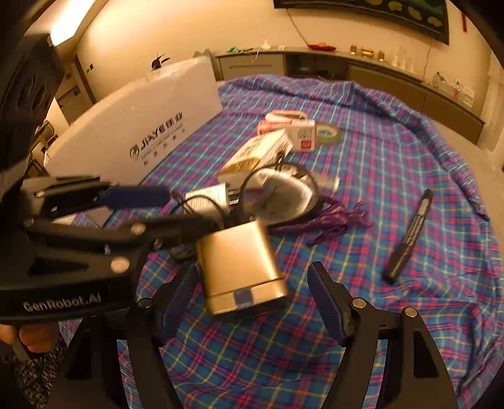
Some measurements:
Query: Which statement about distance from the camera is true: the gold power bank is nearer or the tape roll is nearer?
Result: The gold power bank is nearer
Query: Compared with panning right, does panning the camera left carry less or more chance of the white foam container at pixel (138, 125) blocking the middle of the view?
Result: More
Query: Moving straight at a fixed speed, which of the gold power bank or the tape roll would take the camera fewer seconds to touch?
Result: The gold power bank
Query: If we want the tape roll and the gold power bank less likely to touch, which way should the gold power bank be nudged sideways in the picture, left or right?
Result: Left
